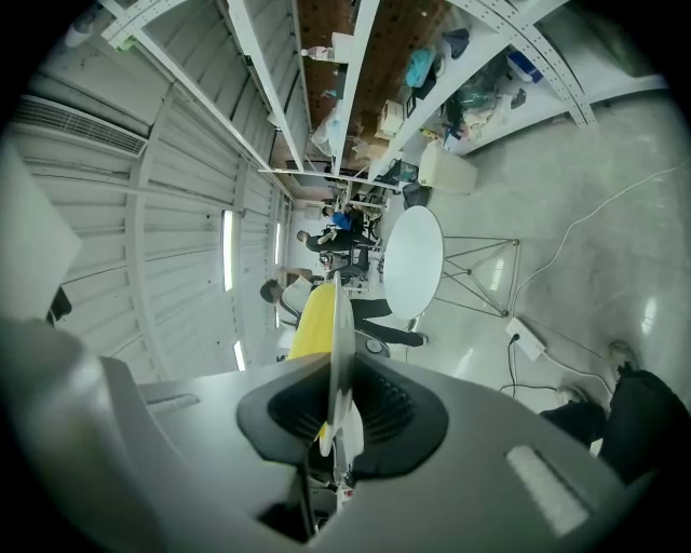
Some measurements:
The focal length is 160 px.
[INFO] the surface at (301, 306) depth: 53.8 in
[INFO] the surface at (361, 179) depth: 71.6 in
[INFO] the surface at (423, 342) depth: 53.6 in
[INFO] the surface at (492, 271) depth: 31.9 in
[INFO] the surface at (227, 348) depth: 101.6 in
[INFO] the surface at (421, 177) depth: 39.4 in
